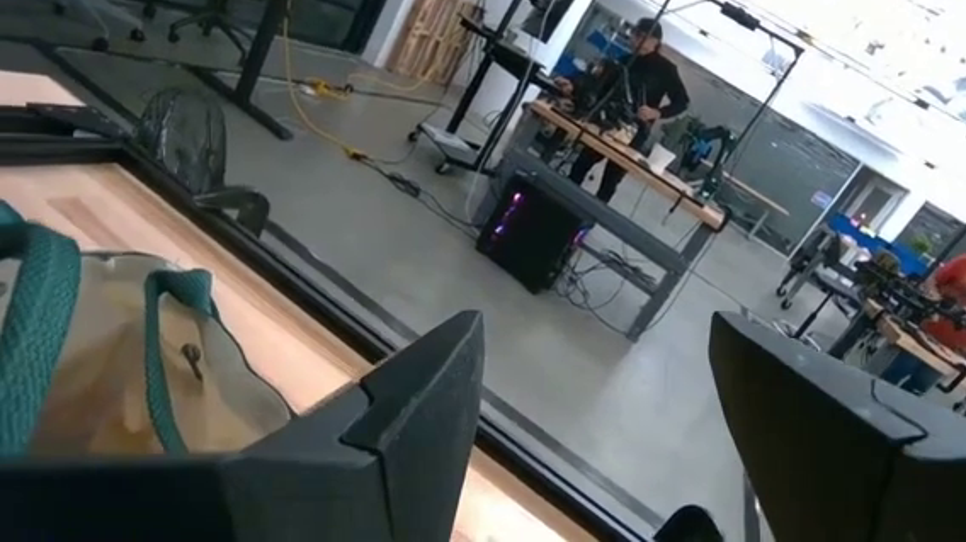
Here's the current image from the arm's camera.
Along the direction of approach, how far does the bag seen at column 130, row 381 lie ahead of the tips in metres? Number only. Answer: 0.140
Along the direction of approach, how far does the teal loop handle seen at column 187, row 286 lie ahead of the tips in metres? Number only. Answer: 0.134
Left or right of the claw is the bag seen at column 130, row 381? Answer: left
What's the image-vertical offset of the bag seen at column 130, row 381 from the gripper's line in the wrist camera in metres? Number only. Positive means up. Answer: -0.113
